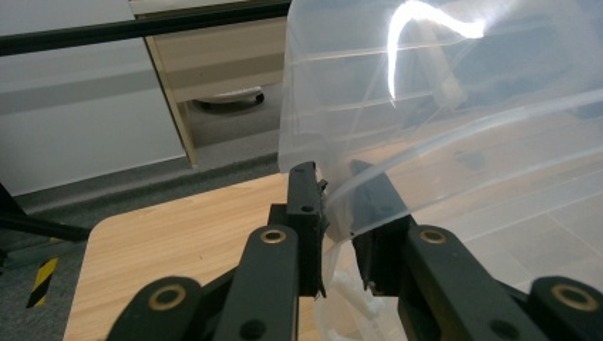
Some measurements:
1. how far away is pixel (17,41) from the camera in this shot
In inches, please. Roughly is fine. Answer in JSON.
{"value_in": 29}
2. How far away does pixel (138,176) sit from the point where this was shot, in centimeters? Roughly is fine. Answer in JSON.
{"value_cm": 138}
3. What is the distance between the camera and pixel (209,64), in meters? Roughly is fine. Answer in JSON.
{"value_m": 1.25}
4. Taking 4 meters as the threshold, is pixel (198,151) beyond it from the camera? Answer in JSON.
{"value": false}
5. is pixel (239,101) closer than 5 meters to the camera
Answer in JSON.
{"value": true}
